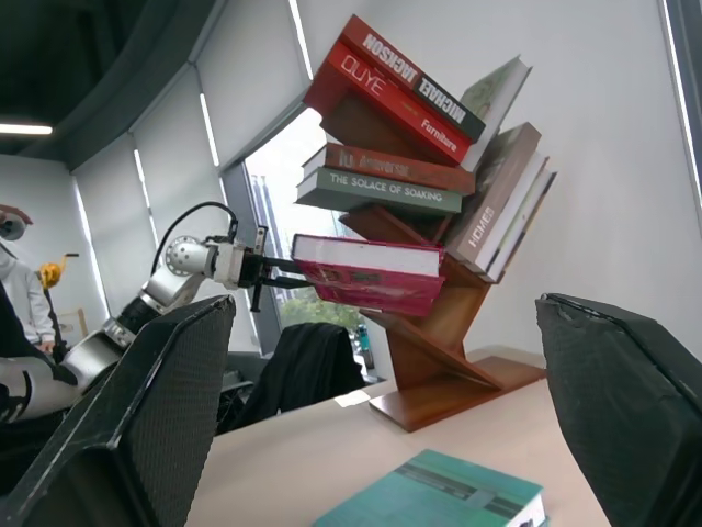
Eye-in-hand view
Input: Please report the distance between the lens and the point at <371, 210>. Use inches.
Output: 23.9 in.
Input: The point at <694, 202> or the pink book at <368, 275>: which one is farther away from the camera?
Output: The point at <694, 202>.
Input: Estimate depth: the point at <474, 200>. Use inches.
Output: 24.7 in.
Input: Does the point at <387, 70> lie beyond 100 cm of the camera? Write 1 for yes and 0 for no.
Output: 0
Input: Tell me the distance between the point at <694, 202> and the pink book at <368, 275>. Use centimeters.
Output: 61.8 cm.
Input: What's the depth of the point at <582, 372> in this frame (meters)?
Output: 0.081 m.
